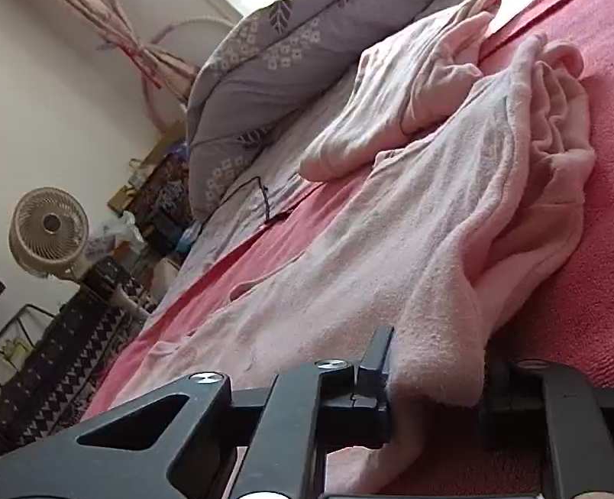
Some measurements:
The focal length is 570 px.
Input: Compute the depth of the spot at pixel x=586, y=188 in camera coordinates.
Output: 177 mm.
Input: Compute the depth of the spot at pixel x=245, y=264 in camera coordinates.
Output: 584 mm.
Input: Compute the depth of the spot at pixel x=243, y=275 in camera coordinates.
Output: 558 mm.
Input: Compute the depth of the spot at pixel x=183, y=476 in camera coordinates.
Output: 72 mm.
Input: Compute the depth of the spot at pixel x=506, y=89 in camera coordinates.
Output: 201 mm.
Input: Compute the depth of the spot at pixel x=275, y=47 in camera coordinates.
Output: 1106 mm.
